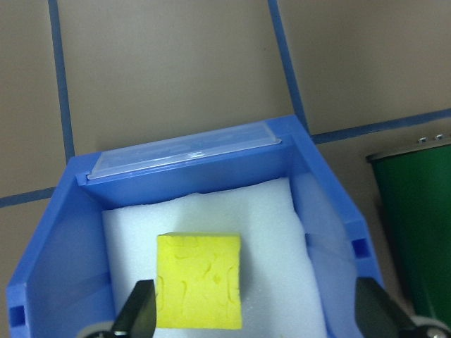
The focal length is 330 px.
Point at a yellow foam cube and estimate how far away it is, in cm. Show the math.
Pixel: (198, 264)
Opposite edges: (157, 280), (238, 281)
Apparent size = √((238 - 157)² + (281 - 280)²) = 81 px
Physical size ≈ 5.4 cm
Distance = focal length × physical size / apparent size = 330 × 5.4 / 81 = 22.0 cm
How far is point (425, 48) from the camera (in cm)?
33.4
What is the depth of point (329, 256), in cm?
21.7
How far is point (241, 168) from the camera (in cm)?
26.8
